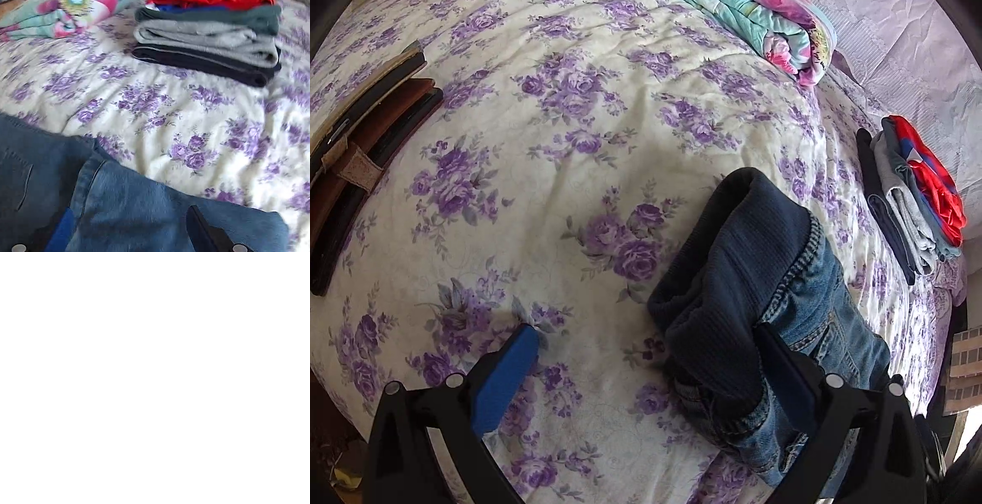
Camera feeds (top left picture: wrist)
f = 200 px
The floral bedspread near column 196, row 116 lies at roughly 25.7 cm from the camera.
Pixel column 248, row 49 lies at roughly 29.8 cm from the camera.
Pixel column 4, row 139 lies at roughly 20.8 cm from the camera.
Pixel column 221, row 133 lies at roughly 23.9 cm from the camera.
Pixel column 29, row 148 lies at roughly 20.2 cm from the camera.
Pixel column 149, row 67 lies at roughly 34.6 cm from the camera.
